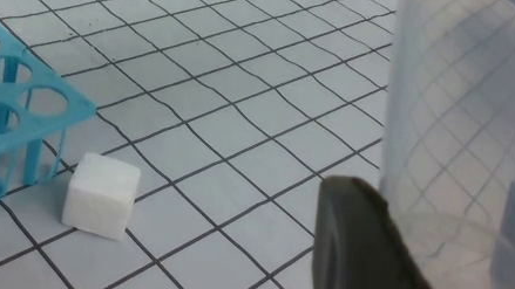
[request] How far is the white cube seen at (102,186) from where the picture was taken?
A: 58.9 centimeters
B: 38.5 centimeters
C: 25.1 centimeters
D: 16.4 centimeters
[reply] B: 38.5 centimeters
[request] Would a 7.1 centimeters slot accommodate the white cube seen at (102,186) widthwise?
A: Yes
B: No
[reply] A: Yes
